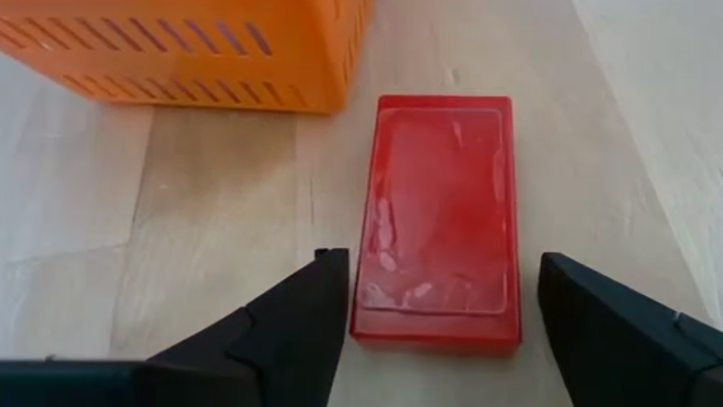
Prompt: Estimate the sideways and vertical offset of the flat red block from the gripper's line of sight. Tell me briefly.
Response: Jog 0.002 meters left and 0.013 meters up.

